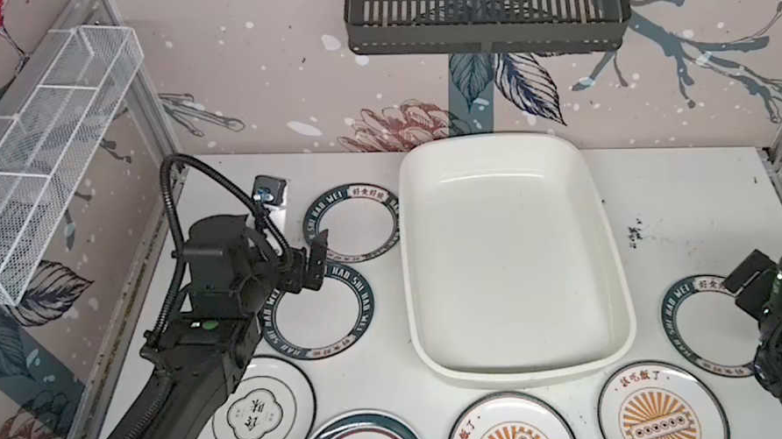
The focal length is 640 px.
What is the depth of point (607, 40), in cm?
92.5
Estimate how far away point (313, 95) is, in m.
1.182
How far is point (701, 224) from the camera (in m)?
1.123
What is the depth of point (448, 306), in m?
1.009
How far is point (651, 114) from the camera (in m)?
1.216
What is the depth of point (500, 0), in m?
1.078
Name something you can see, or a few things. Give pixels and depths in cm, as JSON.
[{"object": "white plastic bin", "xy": [515, 272], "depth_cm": 105.3}, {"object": "black wire shelf basket", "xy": [427, 6], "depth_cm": 95.7}]
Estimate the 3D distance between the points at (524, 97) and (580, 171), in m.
0.187
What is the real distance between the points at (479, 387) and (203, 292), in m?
0.446
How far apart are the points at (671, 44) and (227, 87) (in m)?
0.790
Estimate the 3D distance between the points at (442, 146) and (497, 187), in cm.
13.0
